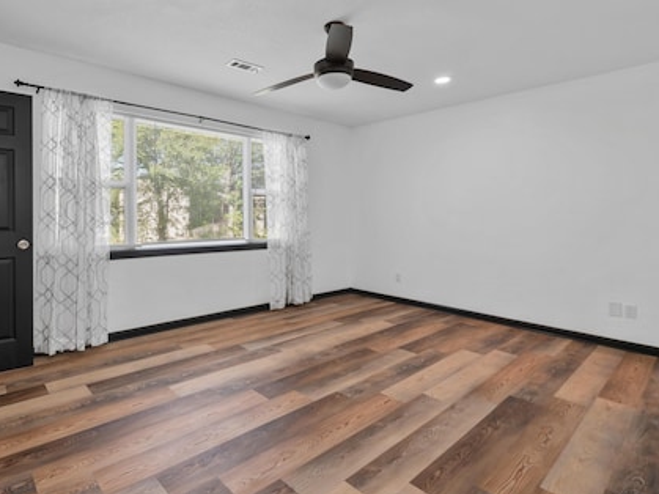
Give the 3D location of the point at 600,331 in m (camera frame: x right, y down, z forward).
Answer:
(2.43, 0.75, 4.20)

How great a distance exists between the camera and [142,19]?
2.52 meters

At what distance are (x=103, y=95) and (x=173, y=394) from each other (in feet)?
8.82

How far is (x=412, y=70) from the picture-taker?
371 cm

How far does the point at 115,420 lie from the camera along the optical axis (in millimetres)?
2244

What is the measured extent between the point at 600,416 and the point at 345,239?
3.77m

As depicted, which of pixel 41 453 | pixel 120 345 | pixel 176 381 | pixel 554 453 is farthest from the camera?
pixel 120 345

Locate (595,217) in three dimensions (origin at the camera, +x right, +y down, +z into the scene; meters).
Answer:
(2.41, -0.29, 4.16)

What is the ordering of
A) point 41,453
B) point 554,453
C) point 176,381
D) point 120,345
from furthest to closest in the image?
1. point 120,345
2. point 176,381
3. point 554,453
4. point 41,453

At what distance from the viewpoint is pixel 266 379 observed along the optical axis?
2946mm

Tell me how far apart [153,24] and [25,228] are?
1851 millimetres

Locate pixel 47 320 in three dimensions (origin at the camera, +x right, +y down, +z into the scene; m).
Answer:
(-2.37, 0.62, 3.11)

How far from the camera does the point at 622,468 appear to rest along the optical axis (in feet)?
7.21

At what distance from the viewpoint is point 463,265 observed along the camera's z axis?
5.05 metres

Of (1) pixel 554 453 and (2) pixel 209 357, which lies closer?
(1) pixel 554 453

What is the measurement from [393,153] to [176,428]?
4.41 metres

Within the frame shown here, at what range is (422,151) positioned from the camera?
5314mm

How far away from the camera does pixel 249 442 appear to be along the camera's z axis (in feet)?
7.04

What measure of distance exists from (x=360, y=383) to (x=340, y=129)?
3915 mm

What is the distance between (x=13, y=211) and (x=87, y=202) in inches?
22.6

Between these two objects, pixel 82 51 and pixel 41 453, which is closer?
pixel 41 453

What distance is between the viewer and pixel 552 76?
4.04m

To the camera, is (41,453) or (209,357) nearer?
(41,453)
